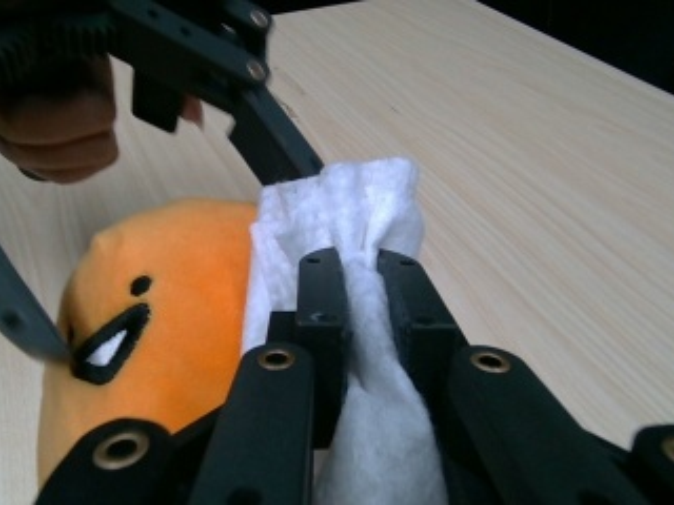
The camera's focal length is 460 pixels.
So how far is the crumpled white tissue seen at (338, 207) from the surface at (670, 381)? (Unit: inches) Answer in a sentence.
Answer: The distance of the crumpled white tissue seen at (338, 207) from the surface at (670, 381) is about 8.2 inches.
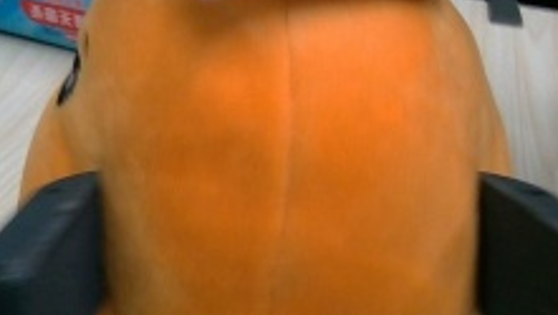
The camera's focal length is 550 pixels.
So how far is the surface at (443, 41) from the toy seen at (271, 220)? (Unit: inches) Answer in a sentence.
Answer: The distance of the surface at (443, 41) from the toy seen at (271, 220) is about 1.5 inches.
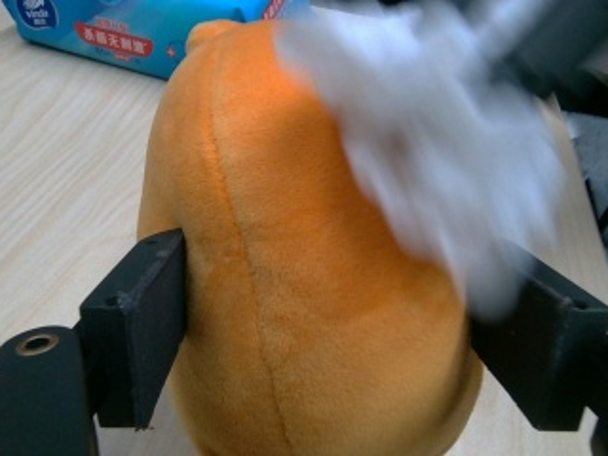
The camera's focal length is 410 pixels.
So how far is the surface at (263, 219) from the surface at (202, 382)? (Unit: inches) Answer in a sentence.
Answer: The distance of the surface at (263, 219) from the surface at (202, 382) is about 1.4 inches.
